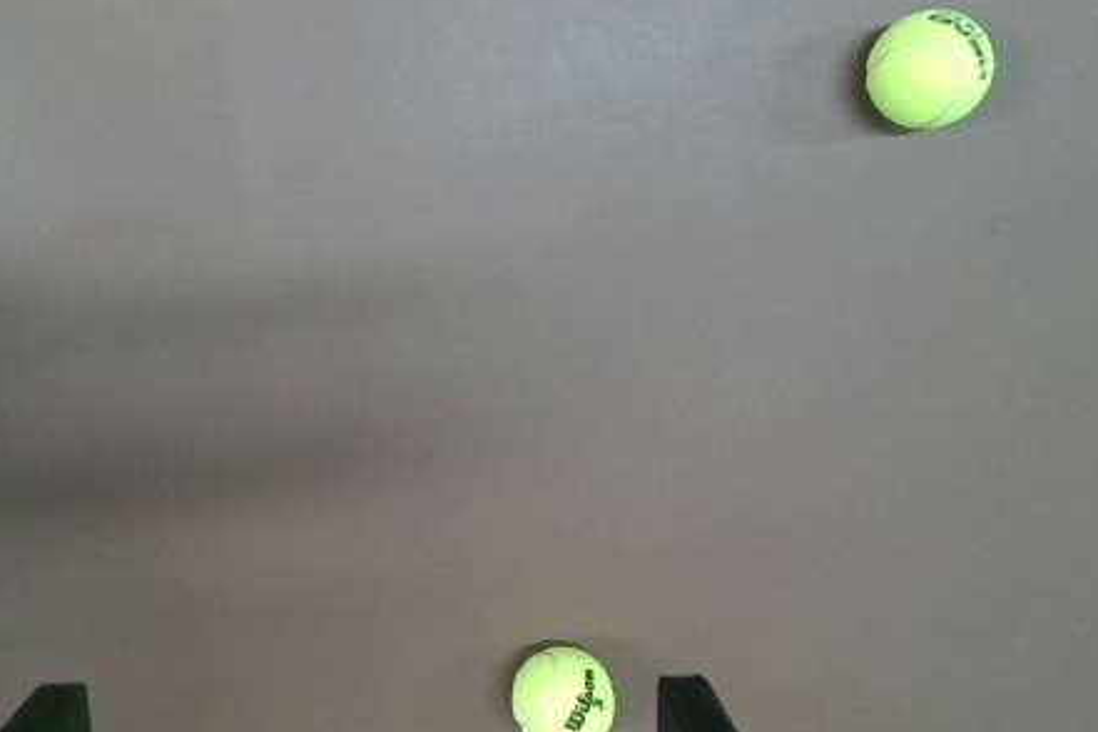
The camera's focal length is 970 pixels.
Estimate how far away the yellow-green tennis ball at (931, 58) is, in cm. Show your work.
Actual size ≈ 6.5 cm
Endpoints: (931, 11), (931, 128)
Size in pixels = 128 - 11 = 117 px
Depth = focal length * actual size / size in pixels = 970 * 6.5 / 117 = 53.9 cm
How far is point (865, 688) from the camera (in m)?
0.68
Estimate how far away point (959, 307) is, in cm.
62.0
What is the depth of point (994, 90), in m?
0.59
